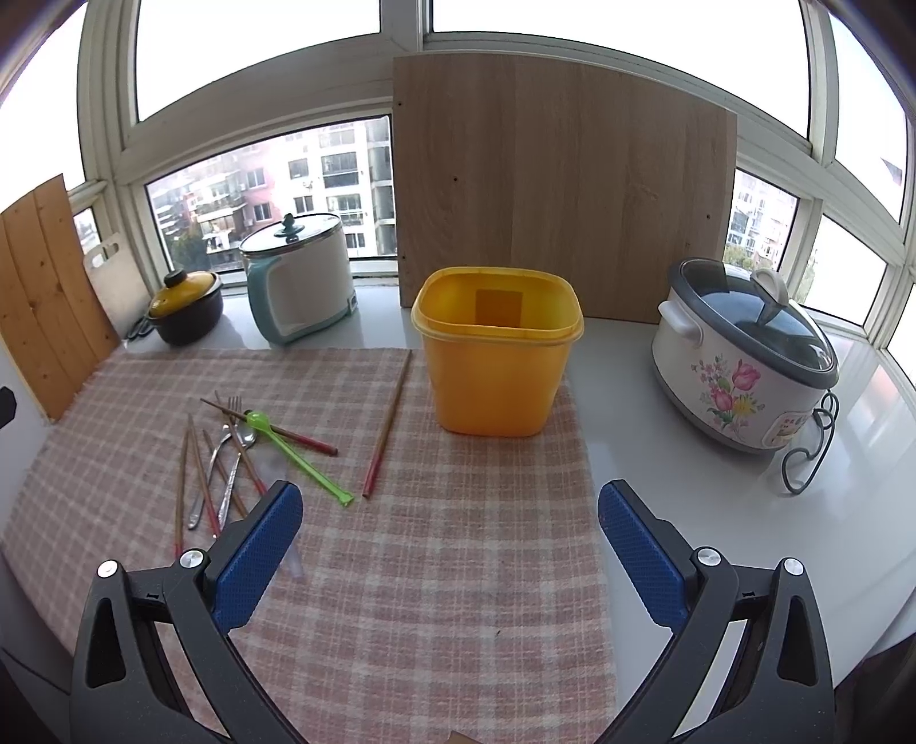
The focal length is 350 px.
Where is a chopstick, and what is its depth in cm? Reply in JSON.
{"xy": [393, 406], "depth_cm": 39.4}
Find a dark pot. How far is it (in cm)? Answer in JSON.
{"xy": [189, 324], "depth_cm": 48.8}
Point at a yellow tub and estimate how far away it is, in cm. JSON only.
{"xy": [497, 332], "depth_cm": 26.2}
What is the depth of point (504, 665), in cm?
19.6
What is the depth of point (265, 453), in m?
0.345
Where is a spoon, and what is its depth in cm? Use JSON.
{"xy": [256, 419], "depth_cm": 35.5}
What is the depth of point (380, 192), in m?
0.570
